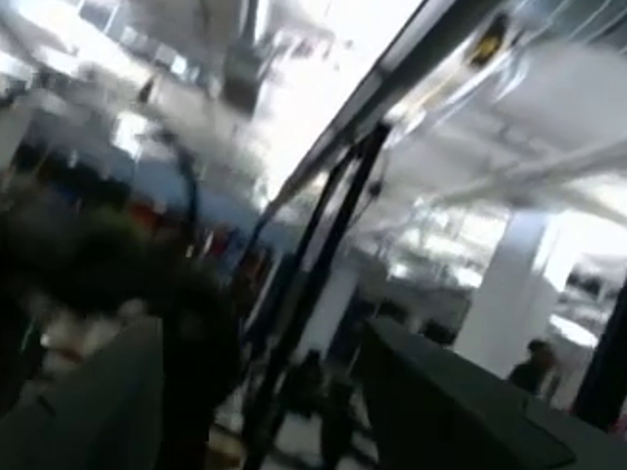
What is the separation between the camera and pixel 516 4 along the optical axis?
258.4 centimetres

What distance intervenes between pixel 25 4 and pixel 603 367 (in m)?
5.325

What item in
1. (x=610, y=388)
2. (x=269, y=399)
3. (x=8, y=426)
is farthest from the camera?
(x=269, y=399)

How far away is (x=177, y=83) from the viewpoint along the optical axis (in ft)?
17.232

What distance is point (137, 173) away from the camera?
5.260m

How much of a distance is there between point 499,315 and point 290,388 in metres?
3.728

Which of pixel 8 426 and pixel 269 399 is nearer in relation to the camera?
pixel 8 426

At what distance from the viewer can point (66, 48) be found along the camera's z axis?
506.7cm

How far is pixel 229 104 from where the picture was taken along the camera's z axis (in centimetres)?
532.4

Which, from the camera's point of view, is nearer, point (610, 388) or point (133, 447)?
point (133, 447)

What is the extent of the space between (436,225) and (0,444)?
584.8cm

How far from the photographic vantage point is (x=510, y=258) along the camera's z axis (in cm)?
549.9

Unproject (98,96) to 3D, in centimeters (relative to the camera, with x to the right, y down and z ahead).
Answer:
(-185.9, -120.0, 517.0)

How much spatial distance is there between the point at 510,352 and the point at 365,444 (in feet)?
12.707

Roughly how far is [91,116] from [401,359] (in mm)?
5535

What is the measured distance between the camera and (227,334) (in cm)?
44.7

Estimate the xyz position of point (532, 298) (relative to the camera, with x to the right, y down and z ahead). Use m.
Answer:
(1.753, 0.520, 5.412)

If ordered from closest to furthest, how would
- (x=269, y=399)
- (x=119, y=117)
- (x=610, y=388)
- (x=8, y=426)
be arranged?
1. (x=8, y=426)
2. (x=610, y=388)
3. (x=269, y=399)
4. (x=119, y=117)

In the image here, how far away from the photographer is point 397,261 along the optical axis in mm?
5816

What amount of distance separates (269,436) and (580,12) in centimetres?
192.7

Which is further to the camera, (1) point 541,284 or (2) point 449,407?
(1) point 541,284

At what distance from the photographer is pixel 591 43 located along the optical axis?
264.0cm

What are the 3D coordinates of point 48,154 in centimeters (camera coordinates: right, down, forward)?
(-230.4, -70.6, 513.5)
